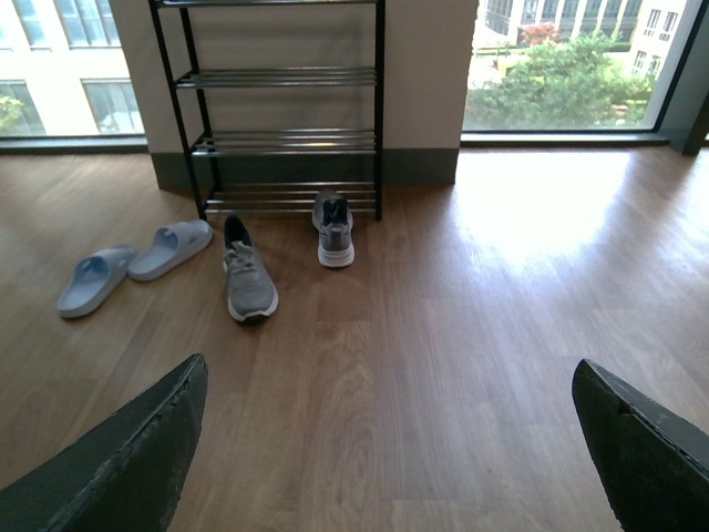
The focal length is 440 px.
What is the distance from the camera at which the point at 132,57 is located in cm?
125.6

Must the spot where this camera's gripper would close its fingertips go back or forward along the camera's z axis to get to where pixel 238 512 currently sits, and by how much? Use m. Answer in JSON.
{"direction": "forward", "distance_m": 0.504}

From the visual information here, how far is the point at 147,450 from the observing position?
0.074m

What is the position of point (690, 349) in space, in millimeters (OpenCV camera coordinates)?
(640, 149, 832)

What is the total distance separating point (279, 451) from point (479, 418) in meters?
0.323

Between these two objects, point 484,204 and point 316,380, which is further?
point 484,204

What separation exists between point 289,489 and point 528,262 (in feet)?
2.494

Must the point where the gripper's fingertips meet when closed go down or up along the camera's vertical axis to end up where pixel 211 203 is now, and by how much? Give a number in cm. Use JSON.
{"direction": "up", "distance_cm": 23.2}

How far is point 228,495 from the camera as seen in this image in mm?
623

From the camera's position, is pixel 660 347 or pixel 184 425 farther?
pixel 660 347

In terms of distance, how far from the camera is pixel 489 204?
1.319 meters

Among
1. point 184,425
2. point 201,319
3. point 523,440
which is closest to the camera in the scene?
point 184,425

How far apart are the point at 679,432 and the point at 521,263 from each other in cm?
105.5

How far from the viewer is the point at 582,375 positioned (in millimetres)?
95

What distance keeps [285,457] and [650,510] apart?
0.658m

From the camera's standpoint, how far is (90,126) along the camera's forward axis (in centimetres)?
176.0

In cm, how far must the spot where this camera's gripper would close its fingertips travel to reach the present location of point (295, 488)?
61.1

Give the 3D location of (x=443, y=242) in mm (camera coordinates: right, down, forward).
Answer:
(231, -76, 1151)

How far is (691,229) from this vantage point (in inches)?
46.20

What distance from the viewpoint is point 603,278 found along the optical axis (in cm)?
101.5

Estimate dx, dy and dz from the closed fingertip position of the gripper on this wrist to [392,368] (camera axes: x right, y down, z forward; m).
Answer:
(0.061, 0.155, 0.705)

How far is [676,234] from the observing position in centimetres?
116.1

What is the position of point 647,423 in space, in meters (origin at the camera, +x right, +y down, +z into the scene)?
(0.052, 0.027, 0.077)

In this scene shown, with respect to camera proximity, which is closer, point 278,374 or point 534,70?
point 278,374

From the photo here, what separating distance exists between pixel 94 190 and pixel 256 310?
946 mm

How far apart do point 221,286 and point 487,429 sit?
0.644 meters

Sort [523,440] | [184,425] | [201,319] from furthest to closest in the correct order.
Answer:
[201,319] → [523,440] → [184,425]
